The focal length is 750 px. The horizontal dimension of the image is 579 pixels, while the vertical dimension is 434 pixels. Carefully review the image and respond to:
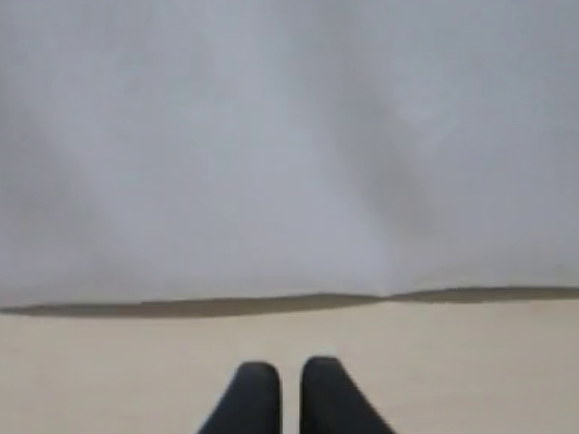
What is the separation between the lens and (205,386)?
62.0 centimetres

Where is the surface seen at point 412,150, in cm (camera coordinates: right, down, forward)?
(10.4, -5.6, 63.9)

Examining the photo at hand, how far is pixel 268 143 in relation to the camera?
63.5 centimetres

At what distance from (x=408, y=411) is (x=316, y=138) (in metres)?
0.234

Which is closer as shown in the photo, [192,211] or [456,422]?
[456,422]

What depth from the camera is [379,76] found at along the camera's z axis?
60.7 cm

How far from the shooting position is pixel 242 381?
107mm

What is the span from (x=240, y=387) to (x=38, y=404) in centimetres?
55.5

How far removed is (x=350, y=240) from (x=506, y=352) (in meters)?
0.164

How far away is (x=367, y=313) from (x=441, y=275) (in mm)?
77

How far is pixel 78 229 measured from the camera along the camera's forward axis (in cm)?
67.6

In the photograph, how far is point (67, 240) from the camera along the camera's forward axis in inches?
26.85

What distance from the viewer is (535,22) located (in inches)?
23.08

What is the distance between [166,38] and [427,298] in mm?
341

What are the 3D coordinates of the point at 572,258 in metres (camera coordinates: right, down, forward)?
(0.255, 0.038, 0.690)

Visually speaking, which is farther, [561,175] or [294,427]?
[561,175]

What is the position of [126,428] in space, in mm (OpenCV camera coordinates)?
(-127, 166, 578)

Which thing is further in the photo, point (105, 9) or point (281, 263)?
point (281, 263)

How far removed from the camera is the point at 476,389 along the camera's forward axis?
60.0cm

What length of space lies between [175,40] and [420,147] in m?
0.220

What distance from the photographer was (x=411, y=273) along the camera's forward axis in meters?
0.700
